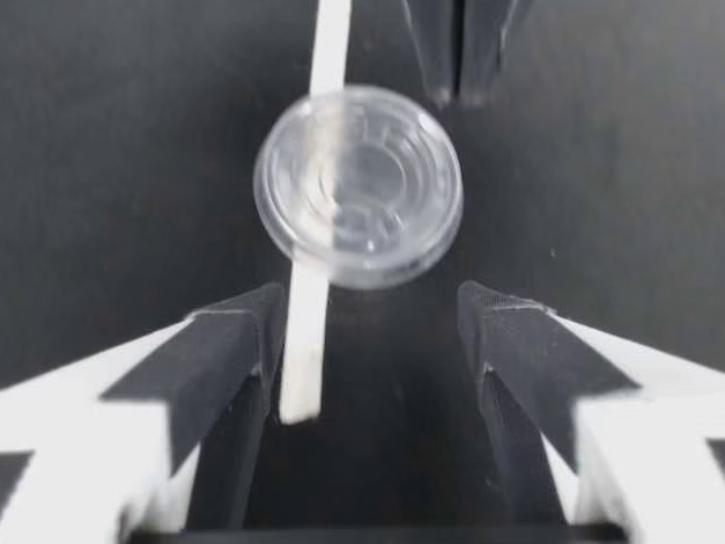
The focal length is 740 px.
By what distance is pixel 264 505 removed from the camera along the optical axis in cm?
16.6

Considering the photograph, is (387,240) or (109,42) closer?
(387,240)

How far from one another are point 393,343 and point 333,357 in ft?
0.050

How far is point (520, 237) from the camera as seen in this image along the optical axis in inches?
7.68

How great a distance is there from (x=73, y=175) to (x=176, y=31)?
51 mm

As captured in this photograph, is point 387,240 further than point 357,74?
No

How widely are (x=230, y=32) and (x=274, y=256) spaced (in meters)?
0.070

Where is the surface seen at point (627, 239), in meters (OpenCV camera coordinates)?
(0.072, -0.009, 0.198)

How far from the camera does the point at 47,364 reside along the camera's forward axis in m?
0.173

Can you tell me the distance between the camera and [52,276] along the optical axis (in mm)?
180

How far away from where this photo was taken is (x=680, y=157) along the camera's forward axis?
8.19 inches

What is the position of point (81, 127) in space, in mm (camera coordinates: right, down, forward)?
(-74, -38, 195)

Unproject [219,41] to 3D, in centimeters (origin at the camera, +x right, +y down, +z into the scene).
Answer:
(-4.0, -6.5, 20.9)

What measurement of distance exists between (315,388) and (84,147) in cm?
8.7

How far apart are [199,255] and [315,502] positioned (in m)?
0.066

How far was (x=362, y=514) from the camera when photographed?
16.7 centimetres

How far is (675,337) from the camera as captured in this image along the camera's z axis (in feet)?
0.618

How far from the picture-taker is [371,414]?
0.576 feet

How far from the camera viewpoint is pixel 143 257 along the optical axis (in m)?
0.184

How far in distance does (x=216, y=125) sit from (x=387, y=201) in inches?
2.40
